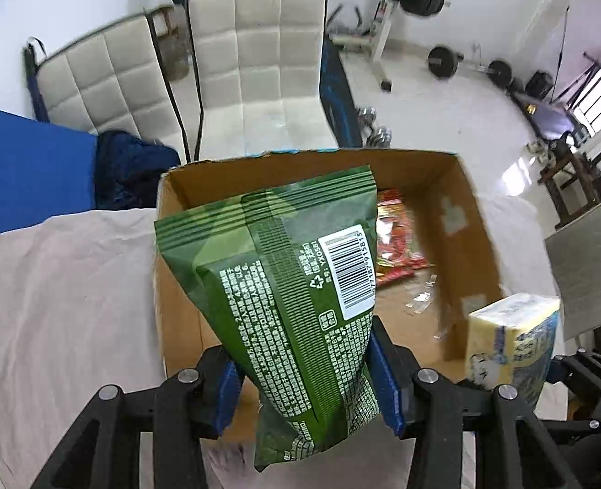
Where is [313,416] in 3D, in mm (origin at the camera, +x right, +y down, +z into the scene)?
(5, 71, 99)

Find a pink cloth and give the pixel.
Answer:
(230, 471)

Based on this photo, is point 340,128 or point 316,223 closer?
point 316,223

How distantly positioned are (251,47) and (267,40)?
5.6 cm

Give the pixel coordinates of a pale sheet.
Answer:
[56, 303]

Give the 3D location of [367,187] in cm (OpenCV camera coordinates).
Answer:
(2.2, -1.9, 9.1)

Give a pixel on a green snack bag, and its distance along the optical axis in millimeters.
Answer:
[289, 288], 83 millimeters

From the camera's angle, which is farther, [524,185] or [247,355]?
[524,185]

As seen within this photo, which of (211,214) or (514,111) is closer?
(211,214)

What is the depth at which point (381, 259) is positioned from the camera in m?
0.31

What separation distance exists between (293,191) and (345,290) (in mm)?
36

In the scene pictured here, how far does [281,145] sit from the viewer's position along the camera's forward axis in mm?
849

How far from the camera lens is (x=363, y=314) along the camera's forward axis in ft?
0.31

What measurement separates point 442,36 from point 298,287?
8.734 ft

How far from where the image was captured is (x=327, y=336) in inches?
3.58

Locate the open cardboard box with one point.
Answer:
[175,303]

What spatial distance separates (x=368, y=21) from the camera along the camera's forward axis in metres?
1.52

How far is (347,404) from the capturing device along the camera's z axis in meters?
0.10

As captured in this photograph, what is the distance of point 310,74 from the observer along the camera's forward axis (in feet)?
2.76

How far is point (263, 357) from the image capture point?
0.09 metres

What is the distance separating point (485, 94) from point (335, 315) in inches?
108.68
